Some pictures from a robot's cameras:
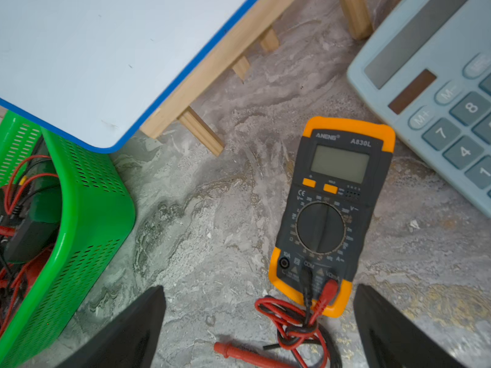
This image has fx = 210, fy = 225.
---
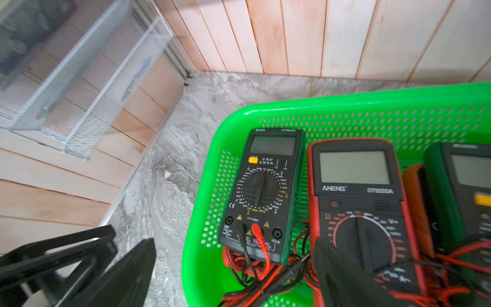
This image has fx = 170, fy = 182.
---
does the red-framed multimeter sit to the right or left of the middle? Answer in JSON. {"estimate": "right"}
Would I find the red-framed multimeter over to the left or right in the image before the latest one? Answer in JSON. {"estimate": "right"}
